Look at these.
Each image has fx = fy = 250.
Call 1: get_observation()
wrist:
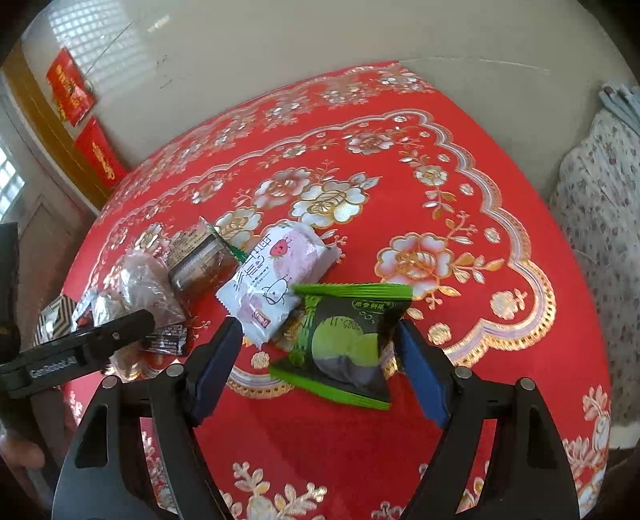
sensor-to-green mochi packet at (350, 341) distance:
4 inches.
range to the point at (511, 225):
5 inches.
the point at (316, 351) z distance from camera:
4 inches.
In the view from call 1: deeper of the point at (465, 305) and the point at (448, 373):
The point at (465, 305).
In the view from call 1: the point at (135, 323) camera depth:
5 inches.
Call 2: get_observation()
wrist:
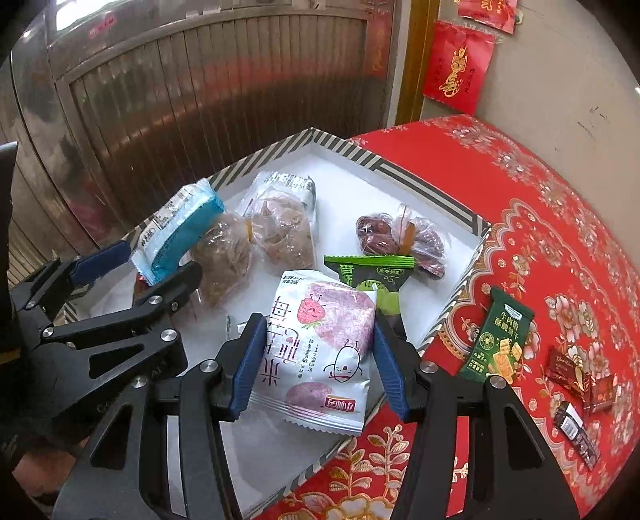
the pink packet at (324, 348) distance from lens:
4 inches.
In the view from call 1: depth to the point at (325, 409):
4 inches.
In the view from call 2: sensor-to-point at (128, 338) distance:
3 inches.
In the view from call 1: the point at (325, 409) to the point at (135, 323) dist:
5 inches.
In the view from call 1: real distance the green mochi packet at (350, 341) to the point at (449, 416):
2 inches.
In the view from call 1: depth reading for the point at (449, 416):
2 inches.
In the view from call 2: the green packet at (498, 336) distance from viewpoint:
6 inches.
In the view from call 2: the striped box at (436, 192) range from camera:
8 inches.
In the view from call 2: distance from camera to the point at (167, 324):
4 inches.
